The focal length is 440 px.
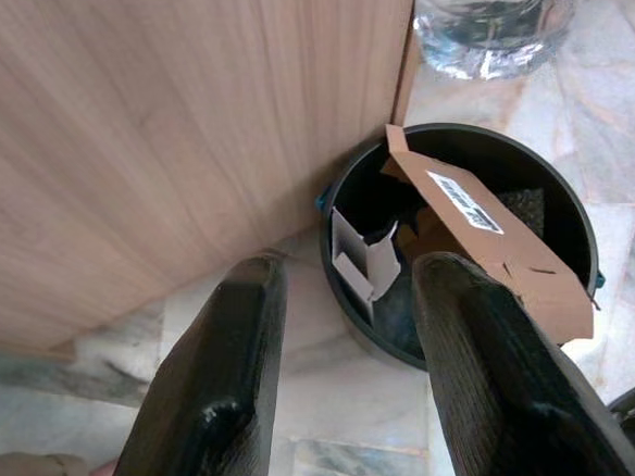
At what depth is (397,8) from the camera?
1.212 ft

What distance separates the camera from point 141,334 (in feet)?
2.371

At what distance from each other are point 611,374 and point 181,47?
0.754 m

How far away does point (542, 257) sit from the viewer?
1.497ft

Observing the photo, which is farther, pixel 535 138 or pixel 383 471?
pixel 535 138

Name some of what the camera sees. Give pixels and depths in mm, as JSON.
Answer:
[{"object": "round black bin", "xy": [358, 312], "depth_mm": 472}]

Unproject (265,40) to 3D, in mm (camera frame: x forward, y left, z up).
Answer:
(330, 39, 150)

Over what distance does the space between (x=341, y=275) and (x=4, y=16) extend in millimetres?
342

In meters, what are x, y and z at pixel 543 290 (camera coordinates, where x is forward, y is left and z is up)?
(0.397, -0.204, -0.047)

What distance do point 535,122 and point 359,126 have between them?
1.788 feet

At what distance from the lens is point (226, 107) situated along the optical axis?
368 millimetres

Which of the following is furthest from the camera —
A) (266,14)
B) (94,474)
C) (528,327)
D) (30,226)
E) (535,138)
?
(535,138)

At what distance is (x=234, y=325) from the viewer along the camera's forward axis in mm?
66

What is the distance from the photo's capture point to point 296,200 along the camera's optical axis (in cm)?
57.9

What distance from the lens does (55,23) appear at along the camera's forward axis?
0.808 ft

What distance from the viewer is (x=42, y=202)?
14.11 inches

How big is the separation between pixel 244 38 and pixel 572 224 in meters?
0.412

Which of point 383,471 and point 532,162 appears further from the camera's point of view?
point 383,471
